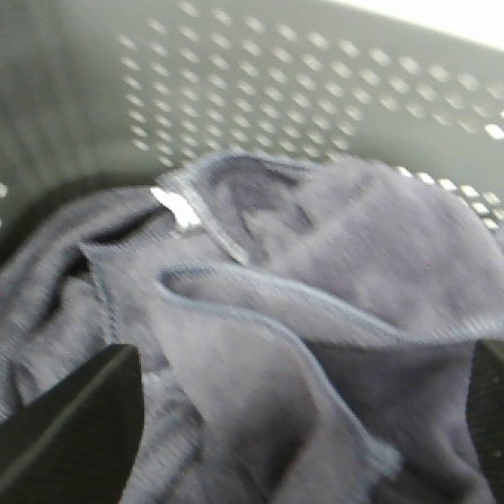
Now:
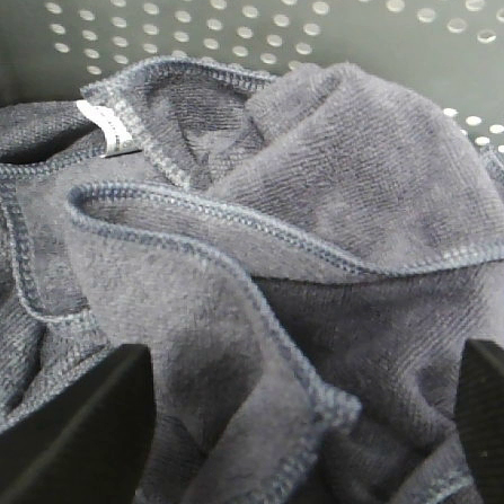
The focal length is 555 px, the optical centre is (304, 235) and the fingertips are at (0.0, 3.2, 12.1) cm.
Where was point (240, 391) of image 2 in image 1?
[298, 442]
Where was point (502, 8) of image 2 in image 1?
out of view
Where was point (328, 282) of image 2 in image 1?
[369, 348]
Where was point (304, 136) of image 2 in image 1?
[343, 222]
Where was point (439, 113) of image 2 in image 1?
[458, 202]
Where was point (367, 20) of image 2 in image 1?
[394, 123]
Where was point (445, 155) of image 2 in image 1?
[463, 237]
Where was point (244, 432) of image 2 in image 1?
[303, 478]
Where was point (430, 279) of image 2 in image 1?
[455, 345]
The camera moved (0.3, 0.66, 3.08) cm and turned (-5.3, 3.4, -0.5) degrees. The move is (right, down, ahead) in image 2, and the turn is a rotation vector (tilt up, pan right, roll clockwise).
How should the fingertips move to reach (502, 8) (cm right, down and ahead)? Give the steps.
Same point in image 1: out of view, so can't triangulate
Depth ~ 16.2 cm
Right of the camera = (x - centre x) * depth / focal length = (502 - 304) * 16.2 / 555 = 5.8 cm
Down from the camera = (y - centre y) * depth / focal length = (8 - 235) * 16.2 / 555 = -6.6 cm
From the fingertips = (right, down, depth) - fingertips = (5.8, -6.6, 16.2) - (0.0, 3.2, 12.1) = (5.8, -9.8, 4.1) cm
Would closing now pinch that exact spot? no
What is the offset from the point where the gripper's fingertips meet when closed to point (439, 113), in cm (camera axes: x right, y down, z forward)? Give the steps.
Same point in image 1: (458, 202)
Lens distortion: small
Without the rotation = (458, 202) rotated by (5.3, -3.4, 0.5) degrees = (425, 152)
Shift in y = 152 - 113 = 39 px
Pixels from centre = 152 - 235 = -83 px
Depth = (focal length * move down - pixels from centre * move ahead) / shift = (555 * 0.66 - (-83) * 3.08) / 39 = (366.3 - (-255.64)) / 39 = 621.94 / 39 = 15.9 cm
Right of the camera = (x - centre x) * depth / focal length = (439 - 304) * 15.9 / 555 = 3.9 cm
Down from the camera = (y - centre y) * depth / focal length = (113 - 235) * 15.9 / 555 = -3.5 cm
From the fingertips = (right, down, depth) - fingertips = (3.9, -3.5, 15.9) - (0.0, 3.2, 12.1) = (3.9, -6.7, 3.8) cm
Would closing now pinch that exact spot? no
